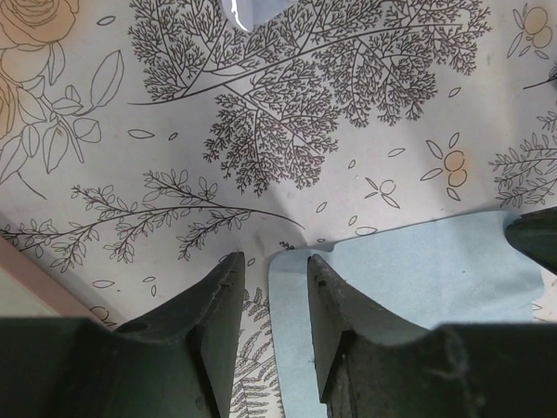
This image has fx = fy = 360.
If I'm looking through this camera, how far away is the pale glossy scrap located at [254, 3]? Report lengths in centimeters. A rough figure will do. 11 centimeters from the camera.
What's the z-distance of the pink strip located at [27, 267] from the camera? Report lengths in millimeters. Depth: 132 millimeters.
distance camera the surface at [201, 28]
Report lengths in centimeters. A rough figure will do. Close to 12 centimeters.
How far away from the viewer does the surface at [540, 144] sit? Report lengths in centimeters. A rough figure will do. Close to 16 centimeters.
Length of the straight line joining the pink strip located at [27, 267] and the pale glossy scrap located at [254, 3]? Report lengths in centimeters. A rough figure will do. My estimate is 12 centimeters.
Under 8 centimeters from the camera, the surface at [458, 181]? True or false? false
